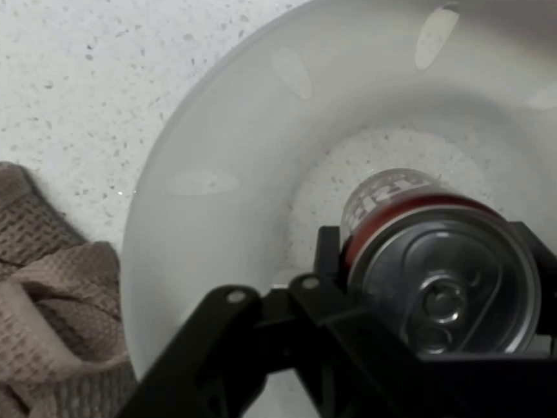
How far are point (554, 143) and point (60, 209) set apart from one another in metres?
0.238

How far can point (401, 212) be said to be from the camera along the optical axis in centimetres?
13.8

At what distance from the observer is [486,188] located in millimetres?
228

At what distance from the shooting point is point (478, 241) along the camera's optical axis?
13.5cm

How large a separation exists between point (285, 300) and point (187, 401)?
0.142 feet

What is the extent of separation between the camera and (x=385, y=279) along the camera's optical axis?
13.9 centimetres

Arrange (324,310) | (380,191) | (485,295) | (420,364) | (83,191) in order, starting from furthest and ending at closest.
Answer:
1. (83,191)
2. (380,191)
3. (485,295)
4. (324,310)
5. (420,364)

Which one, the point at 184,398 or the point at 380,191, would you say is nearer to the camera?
the point at 184,398

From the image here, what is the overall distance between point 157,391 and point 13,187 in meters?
0.175

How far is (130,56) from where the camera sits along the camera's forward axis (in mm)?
232

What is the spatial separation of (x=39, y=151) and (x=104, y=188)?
0.113 feet

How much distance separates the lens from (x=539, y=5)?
0.450 ft

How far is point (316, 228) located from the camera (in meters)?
0.236

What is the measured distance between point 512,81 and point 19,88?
22.4cm

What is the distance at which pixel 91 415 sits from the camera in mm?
197

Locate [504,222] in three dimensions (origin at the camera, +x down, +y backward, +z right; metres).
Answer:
(0.004, -0.134, 0.067)

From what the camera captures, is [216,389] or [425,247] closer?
[216,389]

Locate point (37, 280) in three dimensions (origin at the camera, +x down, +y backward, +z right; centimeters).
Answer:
(3.1, -22.2, -10.5)

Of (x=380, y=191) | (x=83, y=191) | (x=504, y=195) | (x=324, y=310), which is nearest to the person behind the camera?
(x=324, y=310)

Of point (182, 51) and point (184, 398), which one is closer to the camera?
point (184, 398)

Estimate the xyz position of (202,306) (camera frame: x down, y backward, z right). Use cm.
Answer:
(2.3, -11.6, -1.8)

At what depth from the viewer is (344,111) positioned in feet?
0.694

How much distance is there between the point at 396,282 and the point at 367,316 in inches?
1.64
